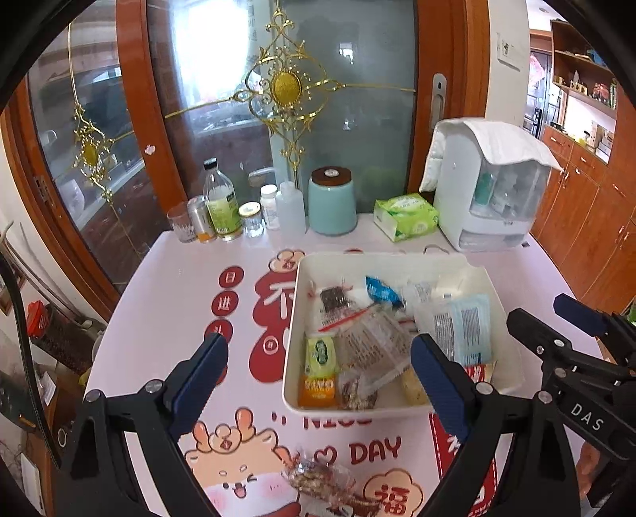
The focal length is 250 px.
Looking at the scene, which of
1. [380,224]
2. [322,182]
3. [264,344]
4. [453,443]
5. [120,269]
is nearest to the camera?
[453,443]

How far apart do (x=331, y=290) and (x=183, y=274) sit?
0.330 meters

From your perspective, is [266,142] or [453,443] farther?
[266,142]

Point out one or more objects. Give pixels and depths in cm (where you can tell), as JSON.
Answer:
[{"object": "clear bag", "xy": [374, 342]}, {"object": "green-and-orange packet", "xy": [320, 368], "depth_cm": 30.0}, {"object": "cloth", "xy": [498, 140], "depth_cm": 30.0}, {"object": "light blue packet", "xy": [463, 330], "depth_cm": 28.4}, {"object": "white tray", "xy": [402, 261], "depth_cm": 37.5}, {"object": "green tissue pack", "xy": [406, 217], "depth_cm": 48.6}]

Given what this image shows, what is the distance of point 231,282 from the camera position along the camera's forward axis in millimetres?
465

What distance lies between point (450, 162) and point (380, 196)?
8.99 inches

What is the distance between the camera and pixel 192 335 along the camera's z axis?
38.0 cm

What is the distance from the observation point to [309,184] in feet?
1.604

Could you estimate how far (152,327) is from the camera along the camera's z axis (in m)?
0.390

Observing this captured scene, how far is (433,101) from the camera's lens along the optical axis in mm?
414

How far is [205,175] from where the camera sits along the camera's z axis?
53.5cm

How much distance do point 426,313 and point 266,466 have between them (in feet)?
0.980

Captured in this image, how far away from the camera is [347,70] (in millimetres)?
383

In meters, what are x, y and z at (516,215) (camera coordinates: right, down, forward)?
(0.440, -0.119, 0.395)

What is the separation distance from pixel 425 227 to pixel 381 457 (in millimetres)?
458

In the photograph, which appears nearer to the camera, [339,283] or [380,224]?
[339,283]

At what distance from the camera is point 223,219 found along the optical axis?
51.5 cm

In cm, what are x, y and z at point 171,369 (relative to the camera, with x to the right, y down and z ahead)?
(-24.3, 16.6, 33.2)
